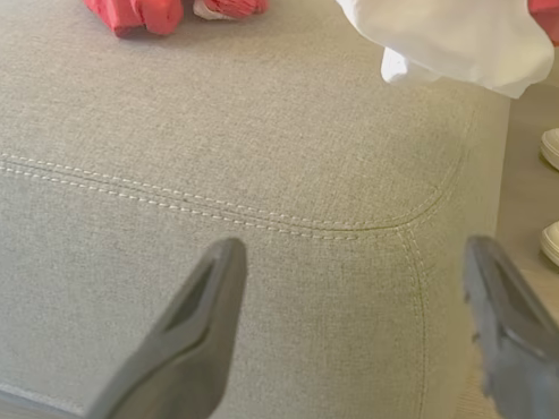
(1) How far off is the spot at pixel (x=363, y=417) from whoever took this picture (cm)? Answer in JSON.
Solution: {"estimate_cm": 36.5}
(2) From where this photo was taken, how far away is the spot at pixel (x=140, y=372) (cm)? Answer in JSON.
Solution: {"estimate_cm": 8.1}
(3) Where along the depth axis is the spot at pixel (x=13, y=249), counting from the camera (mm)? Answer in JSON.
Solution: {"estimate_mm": 388}
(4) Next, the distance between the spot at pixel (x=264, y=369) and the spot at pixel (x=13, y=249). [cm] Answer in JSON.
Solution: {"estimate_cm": 18.0}
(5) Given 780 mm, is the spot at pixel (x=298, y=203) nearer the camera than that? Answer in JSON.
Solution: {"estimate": true}
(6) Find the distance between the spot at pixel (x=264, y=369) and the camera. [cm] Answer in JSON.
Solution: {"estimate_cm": 35.5}
